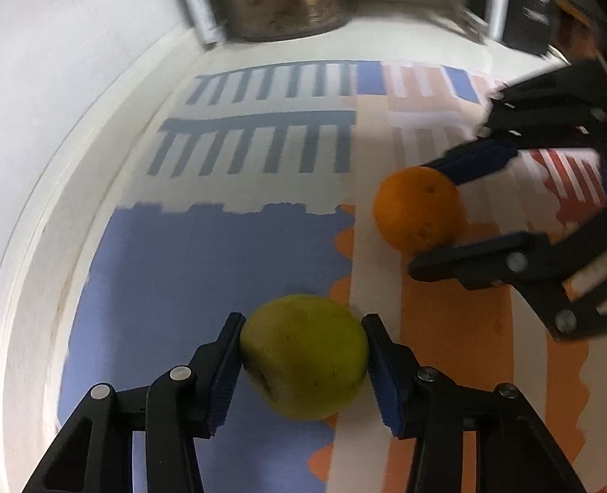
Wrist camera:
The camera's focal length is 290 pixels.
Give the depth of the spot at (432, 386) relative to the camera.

6.7 cm

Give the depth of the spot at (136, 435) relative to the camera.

11.1 cm

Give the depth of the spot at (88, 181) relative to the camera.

18.1 cm

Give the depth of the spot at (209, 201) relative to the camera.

17.7 cm

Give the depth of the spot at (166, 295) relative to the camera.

14.9 cm

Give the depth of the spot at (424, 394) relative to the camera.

6.6 cm

